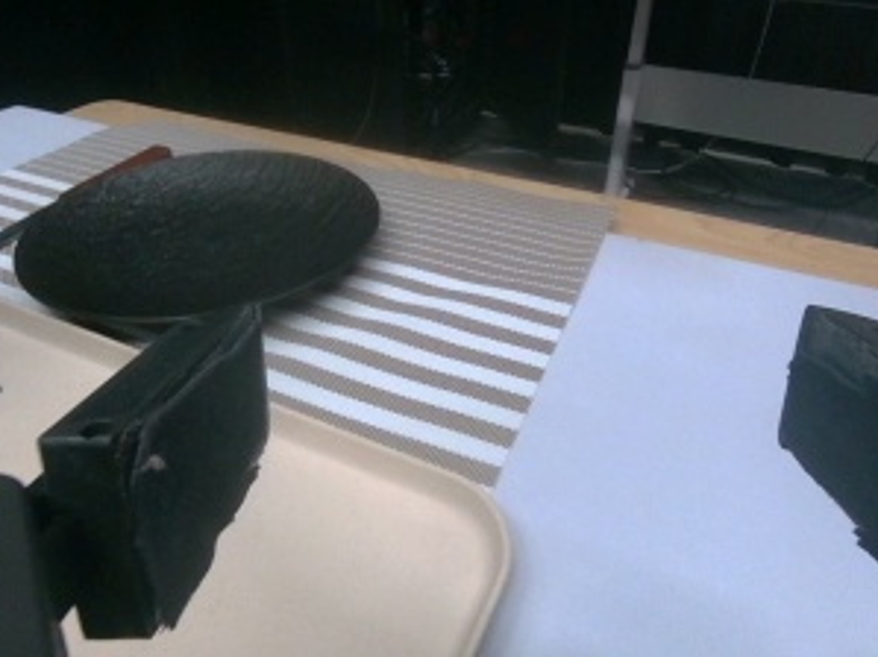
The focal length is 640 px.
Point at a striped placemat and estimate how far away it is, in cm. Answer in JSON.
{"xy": [412, 350], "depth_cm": 32.8}
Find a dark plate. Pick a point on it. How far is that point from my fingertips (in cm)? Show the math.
Where the fingertips would meet: pixel (510, 341), depth ≈ 11.2 cm
Dark plate: pixel (204, 233), depth ≈ 40.5 cm
Forward = object depth - fingertip depth = 40.5 - 11.2 = 29.3 cm
Right of the fingertips ≈ -17.2 cm
Down from the fingertips ≈ -5.2 cm
Straight-line distance = sqrt(forward^2 + right^2 + down^2) = sqrt(29.3^2 + (-17.2)^2 + (-5.2)^2) = 34.4 cm
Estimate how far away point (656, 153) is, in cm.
206.1
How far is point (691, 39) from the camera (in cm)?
173.0
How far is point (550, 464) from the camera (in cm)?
27.1
